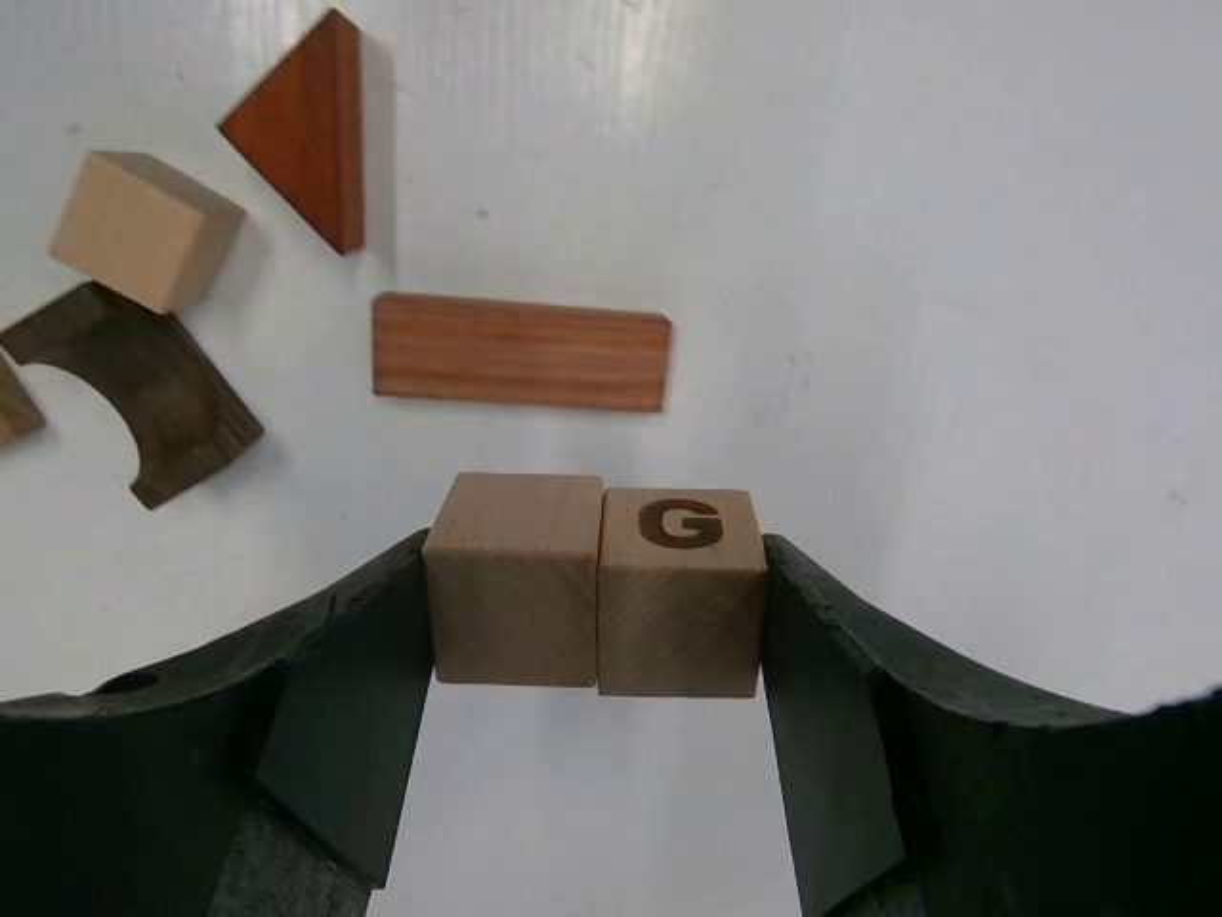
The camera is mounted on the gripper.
Would shoving the tan cube at (146,230) rightward bring it closer to the middle of the picture?
yes
In OpenGL-style texture coordinates with v = 0 at the bottom of the image, which has the smaller v, the pale lettered wooden cube at (680,562) or the tan cube at (146,230)?
the pale lettered wooden cube
For someone facing the lens head-on, which arm, right or left, would have to reach across their body to touch the tan cube at (146,230)?
left
With y growing downward, would a filter keeping objects whose y is smaller than the y of the tan cube at (146,230) keep the pale lettered wooden cube at (680,562)?
no
